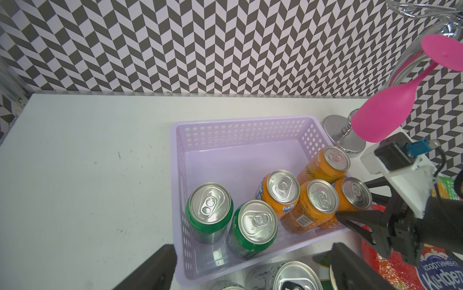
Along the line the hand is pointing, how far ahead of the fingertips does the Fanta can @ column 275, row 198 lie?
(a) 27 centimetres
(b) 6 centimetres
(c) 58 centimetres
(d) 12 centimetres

d

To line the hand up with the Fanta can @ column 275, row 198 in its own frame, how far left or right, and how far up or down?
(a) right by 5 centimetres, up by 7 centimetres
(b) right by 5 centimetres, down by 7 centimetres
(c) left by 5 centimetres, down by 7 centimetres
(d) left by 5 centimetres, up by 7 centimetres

b

